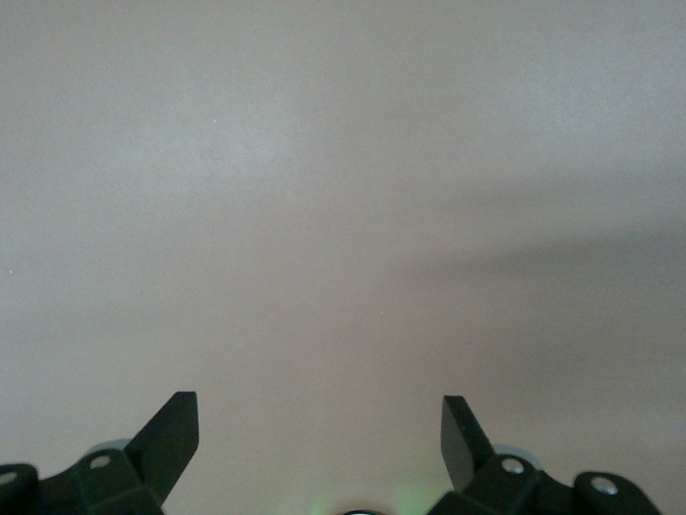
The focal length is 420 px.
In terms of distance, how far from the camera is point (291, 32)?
1.713 feet

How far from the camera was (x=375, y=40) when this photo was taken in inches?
20.46

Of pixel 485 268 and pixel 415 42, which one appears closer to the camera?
pixel 415 42

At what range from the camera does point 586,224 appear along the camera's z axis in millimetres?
556

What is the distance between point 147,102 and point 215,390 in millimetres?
420

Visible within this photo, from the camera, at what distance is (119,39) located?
1.746 ft

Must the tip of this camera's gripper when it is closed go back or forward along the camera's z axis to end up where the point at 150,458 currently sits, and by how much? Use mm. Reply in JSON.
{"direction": "back", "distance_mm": 48}

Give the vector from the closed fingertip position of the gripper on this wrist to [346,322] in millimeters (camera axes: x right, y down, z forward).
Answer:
(11, 24, 435)

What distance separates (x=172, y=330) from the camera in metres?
0.61

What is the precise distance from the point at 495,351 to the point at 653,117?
14.41 inches

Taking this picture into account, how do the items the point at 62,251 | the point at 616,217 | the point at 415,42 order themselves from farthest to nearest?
the point at 62,251
the point at 616,217
the point at 415,42

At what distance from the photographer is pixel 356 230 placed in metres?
0.57

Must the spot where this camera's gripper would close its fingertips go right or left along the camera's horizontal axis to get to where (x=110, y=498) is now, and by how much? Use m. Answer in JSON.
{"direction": "left", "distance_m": 0.042}

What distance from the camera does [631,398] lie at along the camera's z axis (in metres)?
0.60

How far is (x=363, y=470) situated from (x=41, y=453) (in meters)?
0.52

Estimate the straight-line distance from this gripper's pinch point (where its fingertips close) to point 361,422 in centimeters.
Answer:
50.2

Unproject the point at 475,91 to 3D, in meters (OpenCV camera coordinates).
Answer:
(0.165, -0.217, 0.528)

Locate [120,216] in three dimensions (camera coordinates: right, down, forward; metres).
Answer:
(-0.318, -0.065, 0.581)

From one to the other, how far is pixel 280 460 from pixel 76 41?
659 mm

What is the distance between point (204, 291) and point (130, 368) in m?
0.18

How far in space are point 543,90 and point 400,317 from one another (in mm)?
351

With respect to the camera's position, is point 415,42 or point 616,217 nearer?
point 415,42

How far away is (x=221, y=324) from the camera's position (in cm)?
60.9

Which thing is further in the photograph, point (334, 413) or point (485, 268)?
point (334, 413)

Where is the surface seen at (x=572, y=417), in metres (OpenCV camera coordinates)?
(0.337, 0.231, 0.612)

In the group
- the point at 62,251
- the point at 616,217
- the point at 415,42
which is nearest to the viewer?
the point at 415,42

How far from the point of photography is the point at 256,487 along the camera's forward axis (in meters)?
0.66
